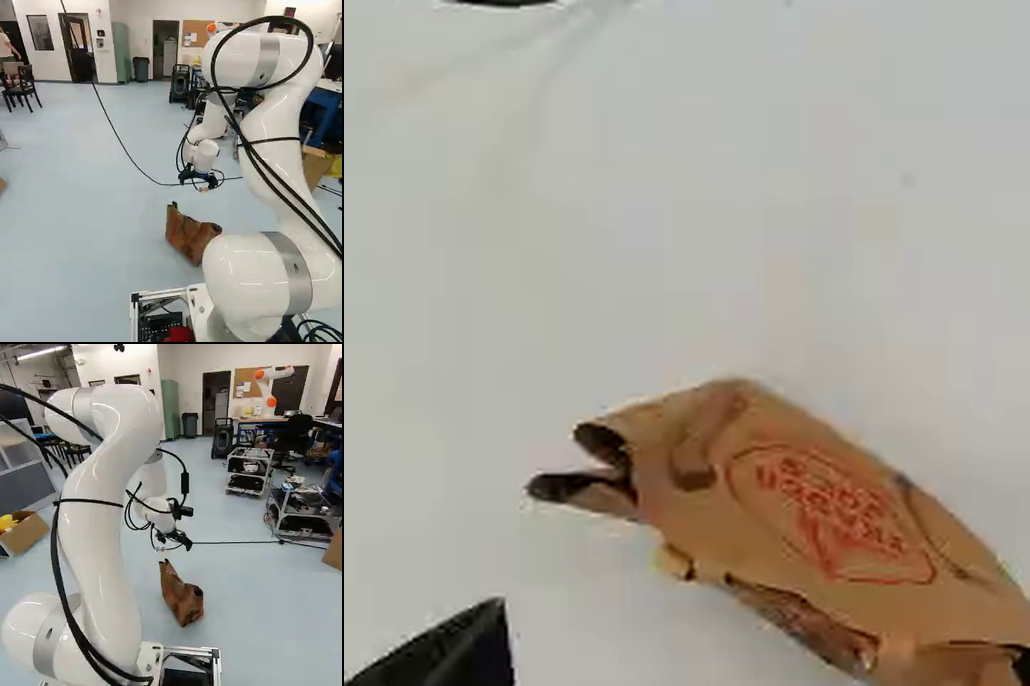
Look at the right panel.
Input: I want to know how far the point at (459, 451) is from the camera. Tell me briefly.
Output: It's about 31.0in away.
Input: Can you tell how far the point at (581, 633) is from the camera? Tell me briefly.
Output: Estimated at 28.6in.
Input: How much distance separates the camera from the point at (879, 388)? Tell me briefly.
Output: The depth is 28.7in.
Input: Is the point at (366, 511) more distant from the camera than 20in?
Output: yes
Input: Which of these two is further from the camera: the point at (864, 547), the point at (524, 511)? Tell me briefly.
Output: My answer is the point at (524, 511).
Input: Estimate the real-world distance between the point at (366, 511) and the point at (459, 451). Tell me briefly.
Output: Estimated: 4.6in.
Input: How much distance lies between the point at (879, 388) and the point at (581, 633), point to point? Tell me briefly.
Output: ~15.9in
